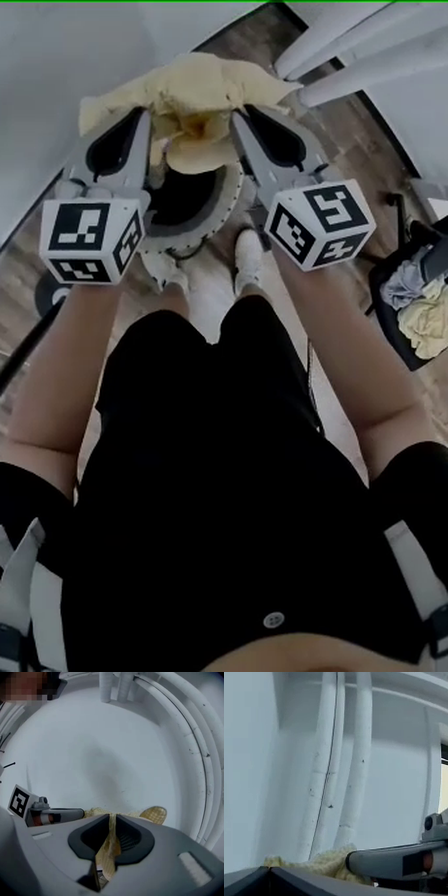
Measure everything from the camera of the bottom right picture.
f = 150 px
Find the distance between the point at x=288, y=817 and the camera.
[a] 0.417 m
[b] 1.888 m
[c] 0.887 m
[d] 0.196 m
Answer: c
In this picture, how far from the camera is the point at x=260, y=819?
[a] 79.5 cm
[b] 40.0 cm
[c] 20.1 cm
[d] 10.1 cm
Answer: a
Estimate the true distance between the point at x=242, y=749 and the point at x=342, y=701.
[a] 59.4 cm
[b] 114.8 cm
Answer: a
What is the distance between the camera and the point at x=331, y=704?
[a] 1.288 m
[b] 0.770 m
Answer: b
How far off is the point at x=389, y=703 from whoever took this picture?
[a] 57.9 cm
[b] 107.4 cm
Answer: b
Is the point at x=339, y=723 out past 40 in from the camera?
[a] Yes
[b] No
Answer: b
